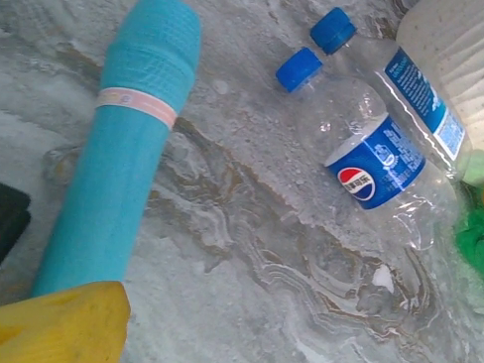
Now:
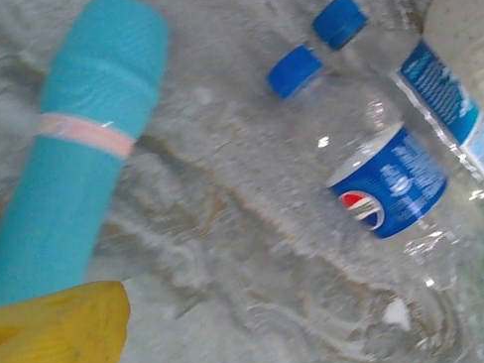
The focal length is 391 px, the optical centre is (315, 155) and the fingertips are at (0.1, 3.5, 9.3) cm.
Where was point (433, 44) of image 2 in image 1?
[407, 52]
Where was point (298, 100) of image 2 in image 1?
[301, 93]
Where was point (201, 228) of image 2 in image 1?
[224, 197]
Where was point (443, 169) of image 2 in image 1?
[421, 151]
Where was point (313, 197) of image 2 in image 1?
[312, 177]
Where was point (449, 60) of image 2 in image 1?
[420, 66]
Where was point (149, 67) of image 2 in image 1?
[191, 56]
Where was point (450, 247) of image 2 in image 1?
[427, 216]
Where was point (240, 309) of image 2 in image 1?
[257, 267]
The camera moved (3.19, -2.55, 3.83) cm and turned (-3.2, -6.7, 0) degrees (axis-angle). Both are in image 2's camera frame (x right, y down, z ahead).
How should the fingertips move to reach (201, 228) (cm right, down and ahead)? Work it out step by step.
Same point in image 1: (224, 197)
Lens distortion: small
Corrected for the turn = (224, 197) rotated by (3.2, 6.7, 0) degrees = (271, 174)
Shift in x = 271 − 201 = 70 px
Pixels from centre = 271 − 315 = -44 px
Depth = (focal length × move right − pixels from centre × move ahead) ÷ shift = (391 × 3.19 − (-44) × 3.83) ÷ 70 = (1247.29 − (-168.52)) ÷ 70 = 1415.81 ÷ 70 = 20.2 cm
Right of the camera = (x − centre x) × depth ÷ focal length = (201 − 315) × 20.2 ÷ 391 = -5.9 cm
Down from the camera = (y − centre y) × depth ÷ focal length = (228 − 155) × 20.2 ÷ 391 = 3.8 cm
Offset = (right, down, depth) − fingertips = (-5.9, 3.8, 20.2) − (0.1, 3.5, 9.3) = (-6.0, 0.3, 10.9) cm
Between the fingers? no
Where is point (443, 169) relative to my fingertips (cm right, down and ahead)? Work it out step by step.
Same point in image 1: (421, 151)
Lens distortion: small
Corrected for the turn = (421, 151) rotated by (3.2, 6.7, 0) degrees = (472, 129)
Shift in y = 129 − 169 = -40 px
Pixels from centre = 129 − 155 = -26 px
Depth = (focal length × move down − pixels from centre × move ahead) ÷ shift = (391 × (-2.55) − (-26) × 3.83) ÷ (-40) = (-997.05 − (-99.58)) ÷ (-40) = -897.47 ÷ (-40) = 22.4 cm
Right of the camera = (x − centre x) × depth ÷ focal length = (443 − 315) × 22.4 ÷ 391 = 7.3 cm
Down from the camera = (y − centre y) × depth ÷ focal length = (169 − 155) × 22.4 ÷ 391 = 0.8 cm
Offset = (right, down, depth) − fingertips = (7.3, 0.8, 22.4) − (0.1, 3.5, 9.3) = (7.2, -2.7, 13.1) cm
Between the fingers? no
